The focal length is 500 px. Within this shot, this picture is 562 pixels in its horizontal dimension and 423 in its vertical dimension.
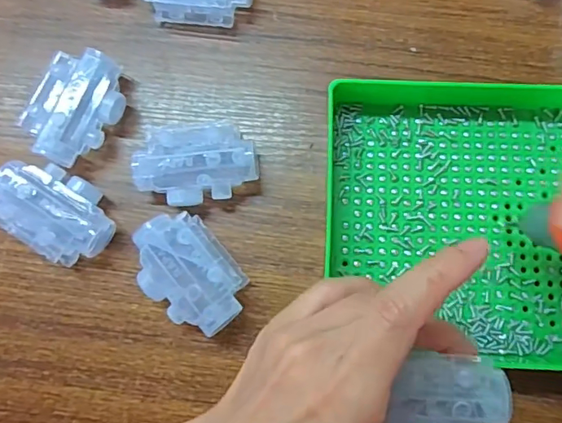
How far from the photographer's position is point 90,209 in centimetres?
28.3

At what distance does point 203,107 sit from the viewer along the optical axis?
31.2 centimetres

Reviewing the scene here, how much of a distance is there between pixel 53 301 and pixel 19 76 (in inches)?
5.69

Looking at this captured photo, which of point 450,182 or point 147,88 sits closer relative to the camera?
point 450,182

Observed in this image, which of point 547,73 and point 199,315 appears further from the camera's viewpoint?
point 547,73

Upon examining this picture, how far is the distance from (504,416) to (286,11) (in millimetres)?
258

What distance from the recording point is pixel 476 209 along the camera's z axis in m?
0.282

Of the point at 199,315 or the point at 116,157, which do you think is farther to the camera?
the point at 116,157

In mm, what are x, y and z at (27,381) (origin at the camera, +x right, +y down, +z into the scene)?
(-144, 96, 293)

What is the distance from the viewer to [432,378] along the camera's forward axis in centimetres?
22.3

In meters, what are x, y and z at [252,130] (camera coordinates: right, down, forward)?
(-0.017, -0.050, 0.308)

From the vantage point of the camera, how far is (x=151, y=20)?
322 mm

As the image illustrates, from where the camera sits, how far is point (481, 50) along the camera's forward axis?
0.309 meters

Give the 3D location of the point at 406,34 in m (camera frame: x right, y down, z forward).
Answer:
(0.081, -0.114, 0.312)

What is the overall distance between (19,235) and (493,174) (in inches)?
10.48

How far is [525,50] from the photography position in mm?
306

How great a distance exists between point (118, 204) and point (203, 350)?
0.331ft

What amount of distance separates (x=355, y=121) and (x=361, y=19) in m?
0.074

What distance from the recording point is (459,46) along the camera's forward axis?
31.0 cm

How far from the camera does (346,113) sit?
0.292m

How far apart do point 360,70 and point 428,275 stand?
17.1 centimetres
